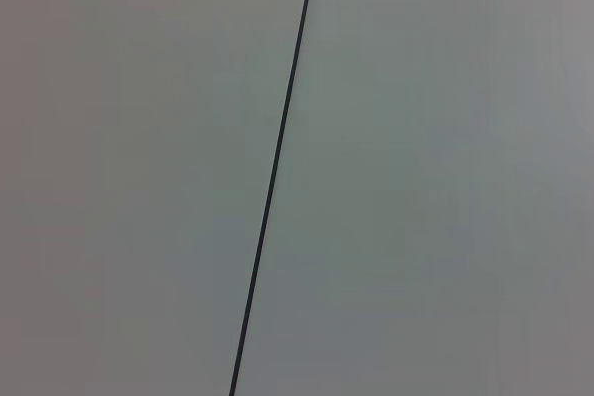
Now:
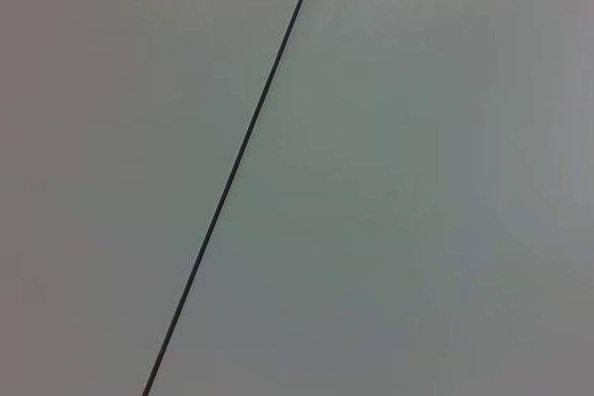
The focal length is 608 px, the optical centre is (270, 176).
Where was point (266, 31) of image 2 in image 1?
[279, 34]
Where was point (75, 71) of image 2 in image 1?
[106, 105]
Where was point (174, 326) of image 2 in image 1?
[245, 331]
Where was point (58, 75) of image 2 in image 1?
[91, 111]
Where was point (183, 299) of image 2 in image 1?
[248, 304]
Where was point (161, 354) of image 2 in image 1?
[238, 359]
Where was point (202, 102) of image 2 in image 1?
[231, 113]
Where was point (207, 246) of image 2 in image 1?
[261, 250]
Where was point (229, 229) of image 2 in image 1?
[279, 230]
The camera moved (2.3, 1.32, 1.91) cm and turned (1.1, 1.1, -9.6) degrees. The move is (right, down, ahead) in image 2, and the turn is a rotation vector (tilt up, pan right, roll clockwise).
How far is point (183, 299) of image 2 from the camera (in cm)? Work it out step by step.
Same point in image 1: (248, 304)
Lens distortion: small
Without the rotation = (248, 304) rotated by (-1.1, -1.1, 9.6) degrees = (214, 310)
Disparity in x = 214 - 183 = 31 px
Pixels from centre = 214 - 270 = -56 px
Depth = (focal length × move right - pixels from centre × move ahead) / disparity = (608 × 2.3 - (-56) × 1.91) / 31 = (1398.4 - (-106.96)) / 31 = 1505.36 / 31 = 48.6 cm
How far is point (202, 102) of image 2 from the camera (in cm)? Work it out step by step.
Same point in image 1: (231, 113)
Lens distortion: small
Without the rotation = (231, 113) rotated by (-1.1, -1.1, 9.6) degrees = (229, 118)
Disparity in x = 229 - 202 = 27 px
Pixels from centre = 229 - 270 = -41 px
Depth = (focal length × move right - pixels from centre × move ahead) / disparity = (608 × 2.3 - (-41) × 1.91) / 27 = (1398.4 - (-78.31)) / 27 = 1476.71 / 27 = 54.7 cm
